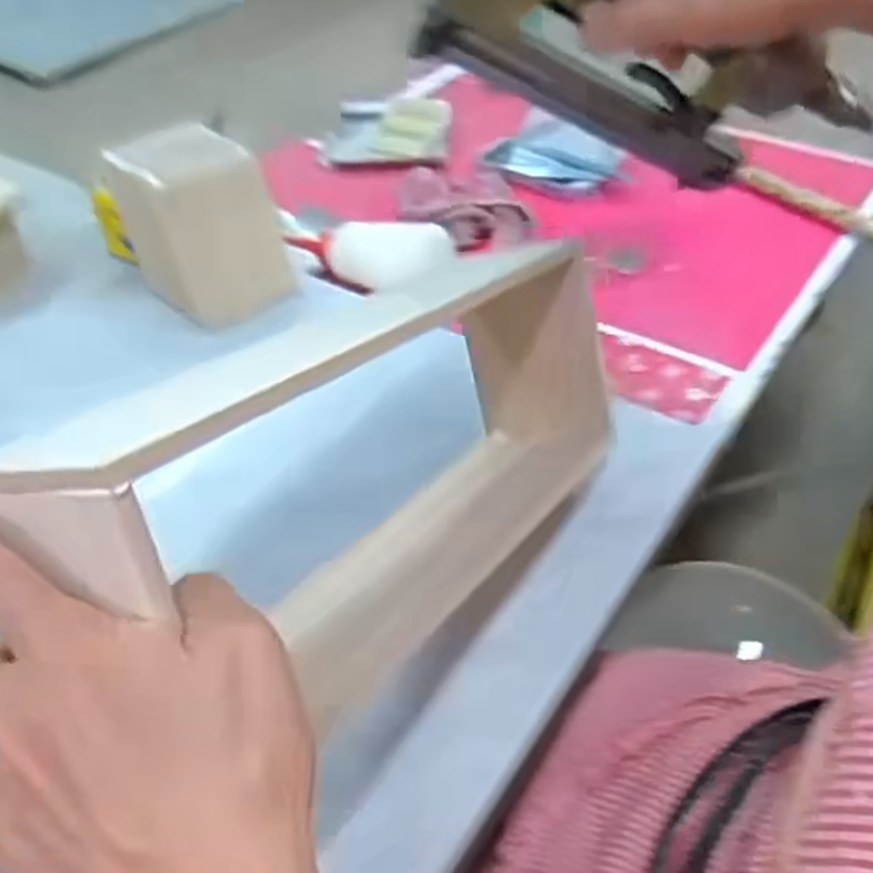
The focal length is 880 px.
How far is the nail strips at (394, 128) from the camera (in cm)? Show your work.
Endpoints: (321, 142), (450, 134)
True span ≈ 14.2 cm
Span in pixels = √((450 − 321)² + (142 − 134)²) = 129 px
Depth = focal length × true span ÷ span in pixels = 880 × 14.2 ÷ 129 = 96.9 cm
